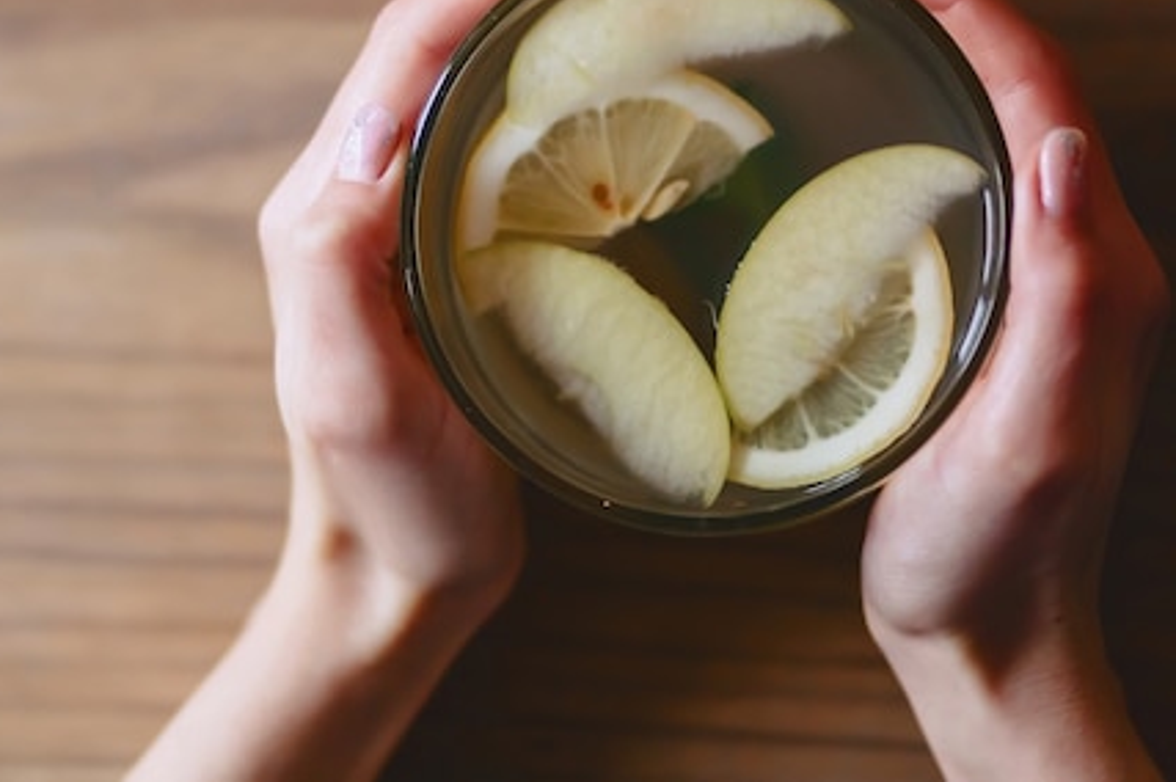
Query: What's the as-the-crow-flies distance from the glass mug seen at (700, 229) to the clear glass cup seen at (717, 229) in centimeters?
Result: Roughly 0.3 centimetres.
